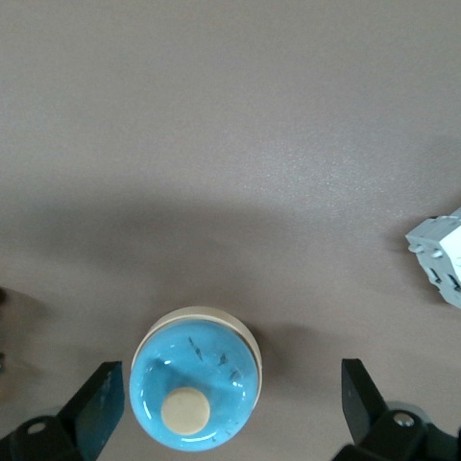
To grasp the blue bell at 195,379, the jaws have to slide left.
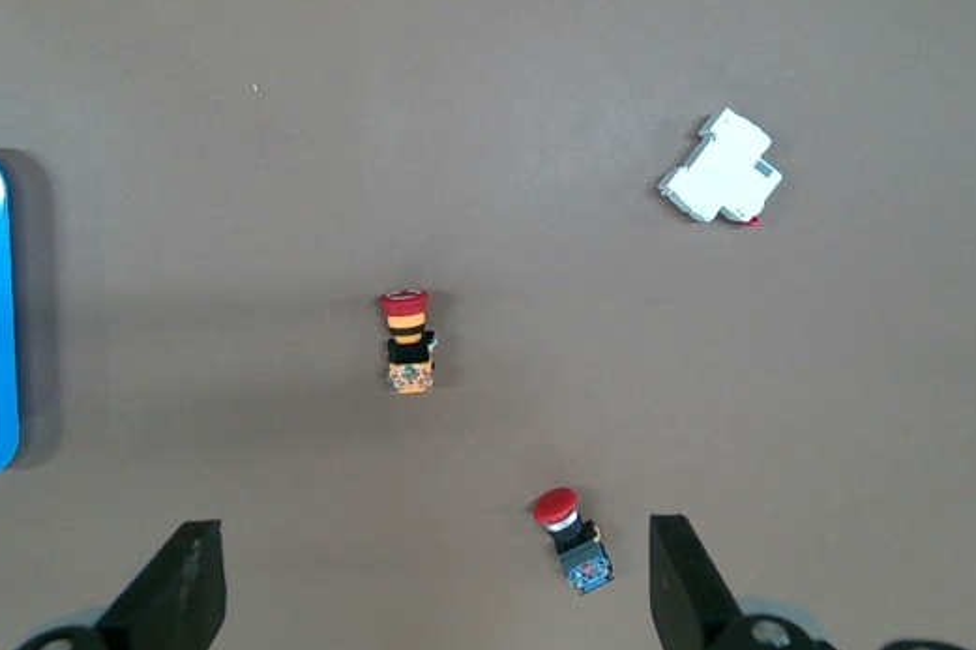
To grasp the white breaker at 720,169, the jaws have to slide right.
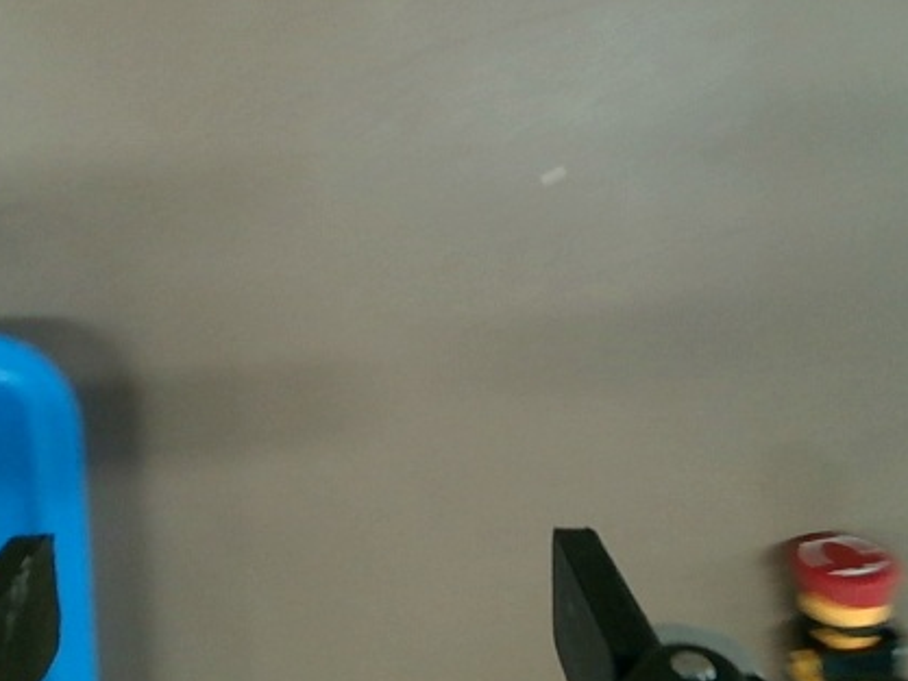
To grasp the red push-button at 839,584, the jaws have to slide right.
